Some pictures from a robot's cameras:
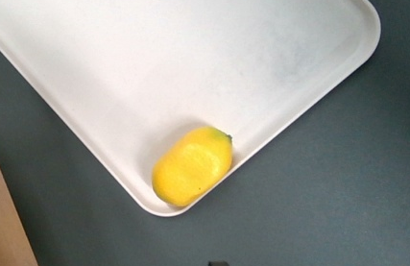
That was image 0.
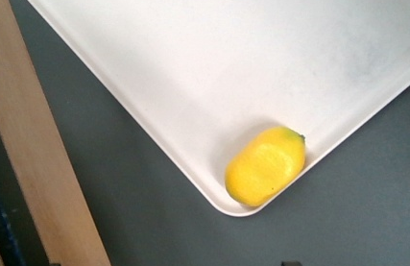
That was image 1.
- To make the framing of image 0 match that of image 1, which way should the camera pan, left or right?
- left
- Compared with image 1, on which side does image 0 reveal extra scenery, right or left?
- right
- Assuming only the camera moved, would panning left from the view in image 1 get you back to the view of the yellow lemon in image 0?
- no
